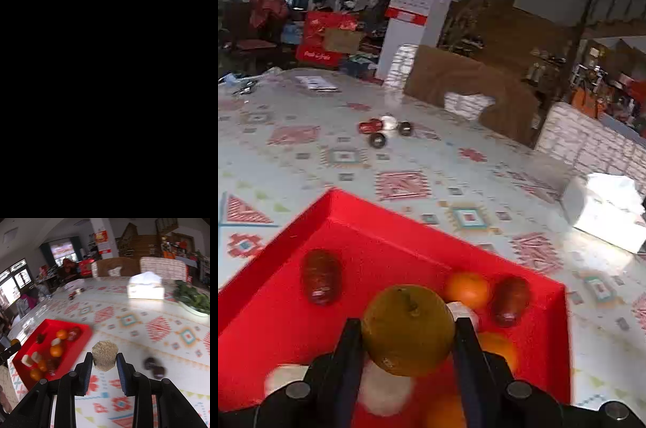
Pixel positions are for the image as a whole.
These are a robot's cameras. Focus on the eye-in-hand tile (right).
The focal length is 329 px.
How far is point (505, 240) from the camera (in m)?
0.371
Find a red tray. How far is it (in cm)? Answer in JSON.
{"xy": [261, 309], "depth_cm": 21.3}
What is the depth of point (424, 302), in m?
0.109
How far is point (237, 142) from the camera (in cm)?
39.0
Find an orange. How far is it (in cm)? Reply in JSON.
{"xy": [408, 330], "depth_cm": 10.3}
